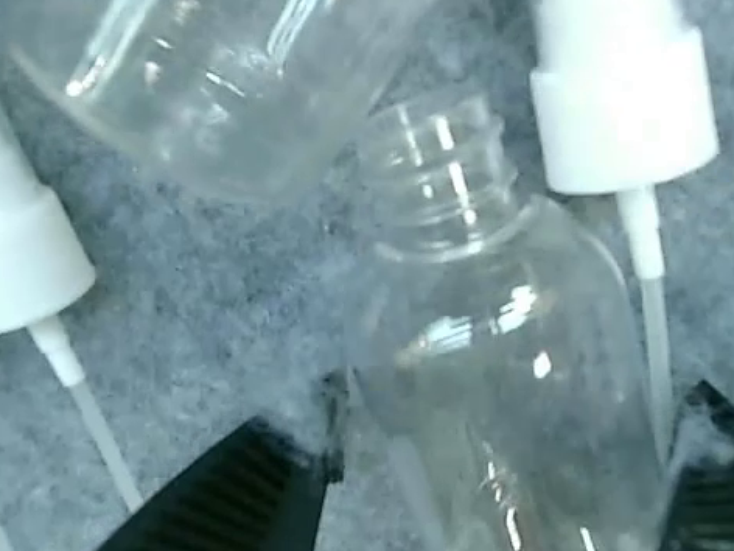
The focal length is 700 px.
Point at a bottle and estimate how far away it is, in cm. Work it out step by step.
Location: (498, 357)
Edges: (368, 410), (637, 351)
Size in the image = sqrt((637 - 368)^2 + (410 - 351)^2) = 275 px
Real size: about 4.8 cm
Depth = focal length * real size / size in the image = 700 * 4.8 / 275 = 12.2 cm
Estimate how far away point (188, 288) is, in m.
0.13
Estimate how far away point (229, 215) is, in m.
0.12
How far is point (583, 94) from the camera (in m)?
0.09
